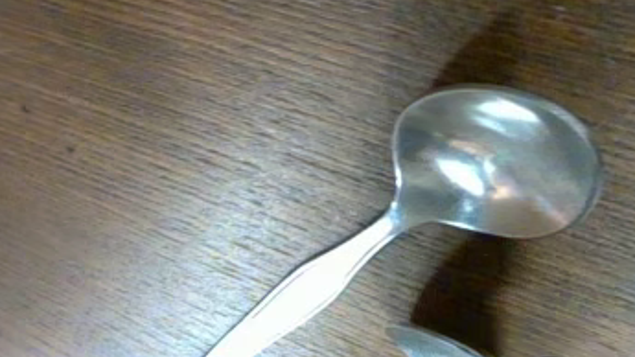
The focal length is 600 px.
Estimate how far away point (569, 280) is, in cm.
10.1
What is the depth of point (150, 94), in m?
0.115
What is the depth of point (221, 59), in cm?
10.4
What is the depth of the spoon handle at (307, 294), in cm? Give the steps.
Real size ≈ 1.0 cm
Endpoints: (290, 273), (319, 309)
Apparent size = √((319 − 290)² + (309 − 273)²) = 46 px
Distance = focal length × real size / apparent size = 600 × 1.0 / 46 = 13.0 cm
